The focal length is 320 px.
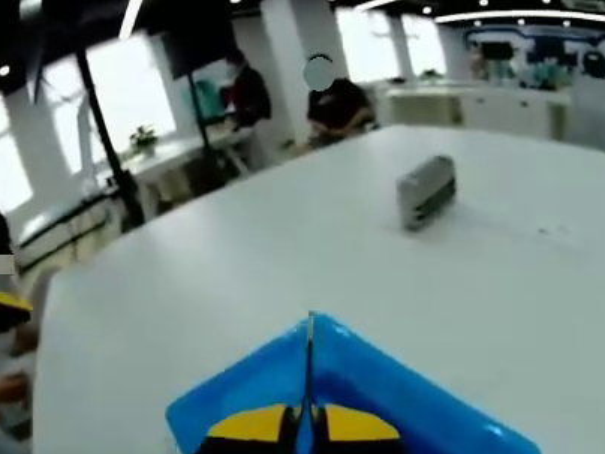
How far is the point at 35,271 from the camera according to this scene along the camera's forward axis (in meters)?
2.854

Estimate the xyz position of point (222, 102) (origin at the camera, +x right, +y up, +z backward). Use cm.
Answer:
(-45.6, 72.0, -169.0)

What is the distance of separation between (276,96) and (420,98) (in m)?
2.262

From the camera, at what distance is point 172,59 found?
64.54 inches

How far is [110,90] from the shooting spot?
319.8cm

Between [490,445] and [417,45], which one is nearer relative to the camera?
[490,445]

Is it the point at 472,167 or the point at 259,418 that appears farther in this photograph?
the point at 472,167

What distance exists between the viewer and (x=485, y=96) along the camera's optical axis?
6.743 feet

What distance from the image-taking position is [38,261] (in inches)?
117.80

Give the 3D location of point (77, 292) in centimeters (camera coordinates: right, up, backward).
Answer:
(-39.5, -10.7, -44.6)

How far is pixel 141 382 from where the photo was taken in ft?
0.801

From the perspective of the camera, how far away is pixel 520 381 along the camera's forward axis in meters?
0.168

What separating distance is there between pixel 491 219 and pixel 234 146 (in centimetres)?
211.2

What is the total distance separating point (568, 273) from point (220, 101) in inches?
70.69

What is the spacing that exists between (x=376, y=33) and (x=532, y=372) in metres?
5.845

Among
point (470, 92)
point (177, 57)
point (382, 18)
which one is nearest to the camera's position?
point (177, 57)

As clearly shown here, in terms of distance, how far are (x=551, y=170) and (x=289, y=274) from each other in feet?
1.840

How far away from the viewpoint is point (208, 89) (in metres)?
1.662

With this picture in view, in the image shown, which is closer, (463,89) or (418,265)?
(418,265)

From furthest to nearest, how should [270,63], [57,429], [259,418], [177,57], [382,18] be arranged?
[382,18] > [270,63] > [177,57] > [57,429] > [259,418]

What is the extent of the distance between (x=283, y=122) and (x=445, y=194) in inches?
163.93

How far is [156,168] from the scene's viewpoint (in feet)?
6.096

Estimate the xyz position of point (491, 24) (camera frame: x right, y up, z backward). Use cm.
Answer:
(347.3, 383.3, -422.4)
